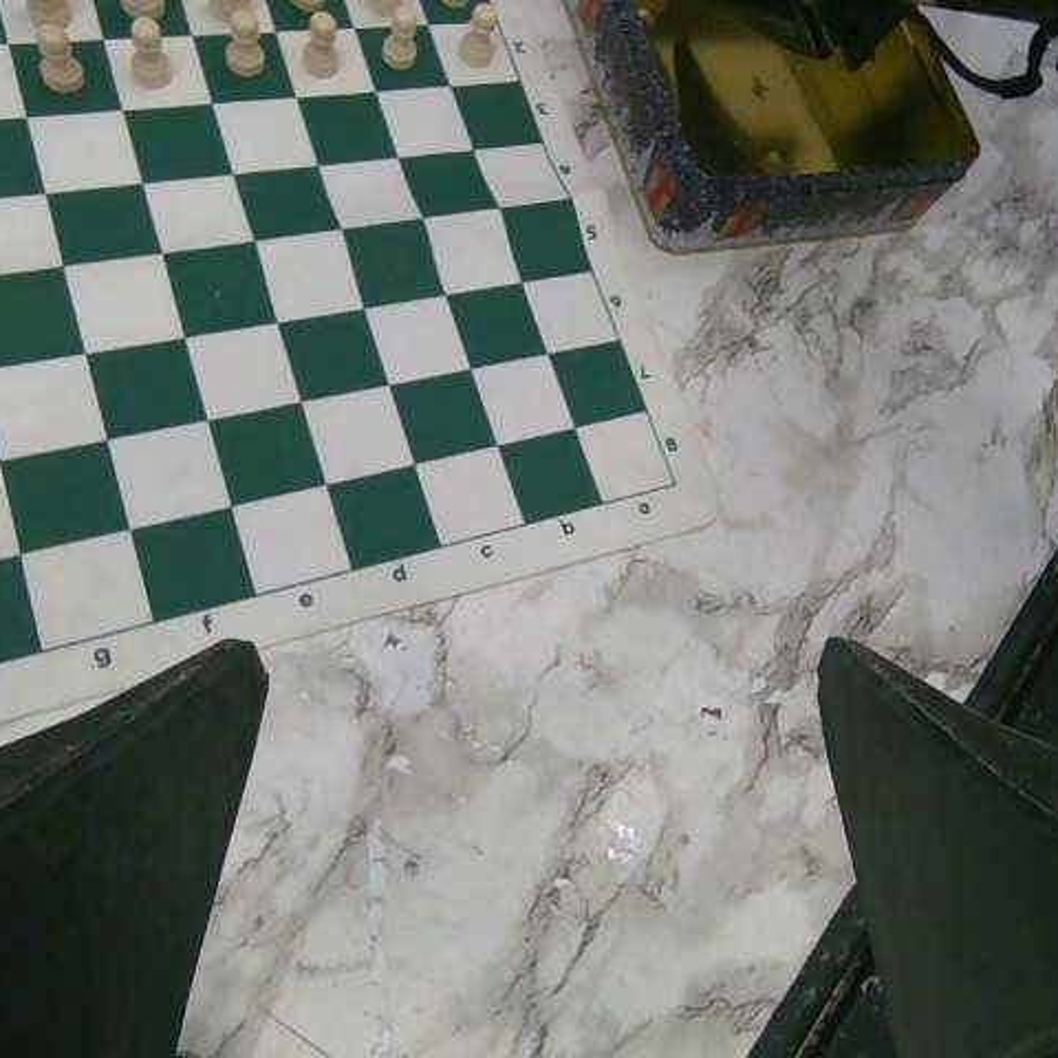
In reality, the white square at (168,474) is 3.6 cm wide.
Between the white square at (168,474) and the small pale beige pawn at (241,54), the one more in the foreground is the white square.
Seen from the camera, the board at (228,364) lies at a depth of 38.5 cm.
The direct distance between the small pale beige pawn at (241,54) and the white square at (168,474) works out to 20.2 cm.
